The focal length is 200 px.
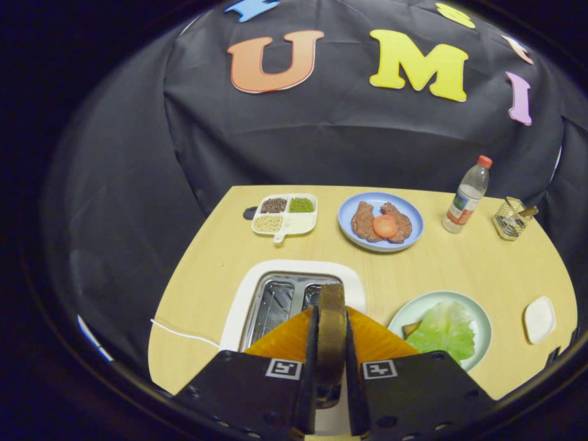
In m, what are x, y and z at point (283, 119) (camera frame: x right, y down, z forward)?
(-0.051, -0.380, 0.574)

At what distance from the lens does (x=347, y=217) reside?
0.461 m

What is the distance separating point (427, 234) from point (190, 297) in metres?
0.565

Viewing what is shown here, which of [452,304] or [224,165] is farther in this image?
[224,165]

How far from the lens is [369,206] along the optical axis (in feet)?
1.572

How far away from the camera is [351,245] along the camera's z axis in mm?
409

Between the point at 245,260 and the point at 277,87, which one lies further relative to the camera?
the point at 277,87

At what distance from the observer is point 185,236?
75.4 cm

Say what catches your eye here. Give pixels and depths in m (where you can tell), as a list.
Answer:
- white toaster [250,288]: 0.178 m
- blue plate [346,214]: 0.468 m
- pale green plate [479,315]: 0.180 m
- thin white cord [182,334]
- small white dish [539,319]
- wooden table [489,263]: 0.282 m

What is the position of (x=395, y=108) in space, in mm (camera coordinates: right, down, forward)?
(305, -431, 477)

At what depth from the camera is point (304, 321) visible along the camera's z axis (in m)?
0.116

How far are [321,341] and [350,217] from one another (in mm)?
406

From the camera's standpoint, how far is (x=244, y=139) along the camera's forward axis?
0.631 metres

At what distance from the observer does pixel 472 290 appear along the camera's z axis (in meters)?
0.250

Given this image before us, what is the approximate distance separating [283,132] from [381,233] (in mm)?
484

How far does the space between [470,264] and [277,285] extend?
0.424 meters

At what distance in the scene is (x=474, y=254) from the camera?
316 mm

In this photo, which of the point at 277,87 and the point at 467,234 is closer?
the point at 467,234
